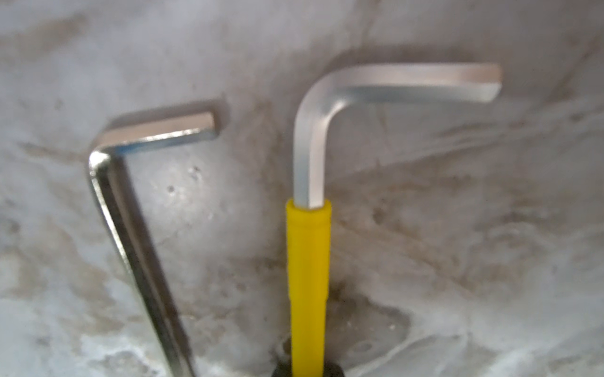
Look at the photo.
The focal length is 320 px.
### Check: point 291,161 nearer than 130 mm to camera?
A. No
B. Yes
B

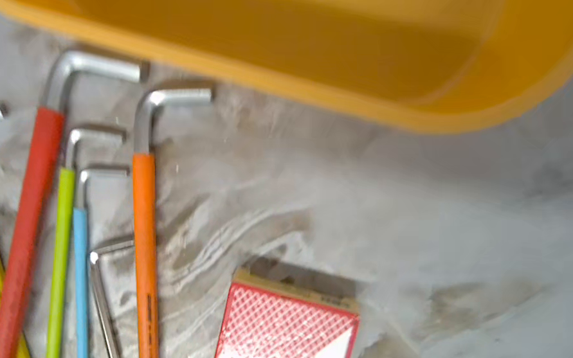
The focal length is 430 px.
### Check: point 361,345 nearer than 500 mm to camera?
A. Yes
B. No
A

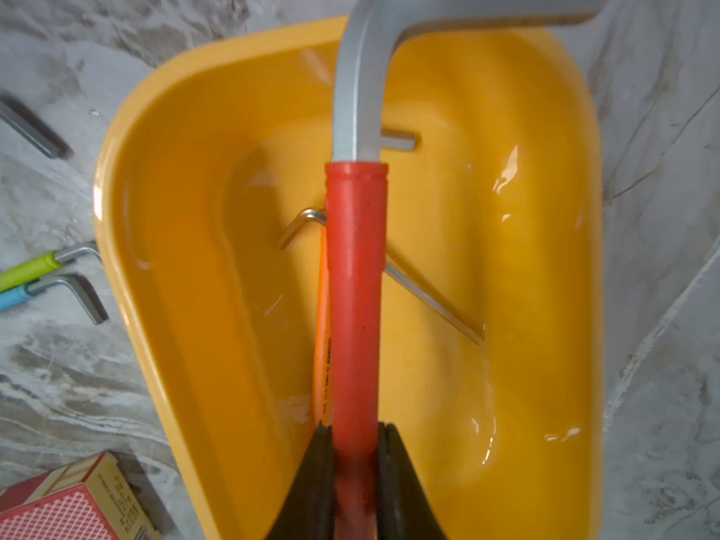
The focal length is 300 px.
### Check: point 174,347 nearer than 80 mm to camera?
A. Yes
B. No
B

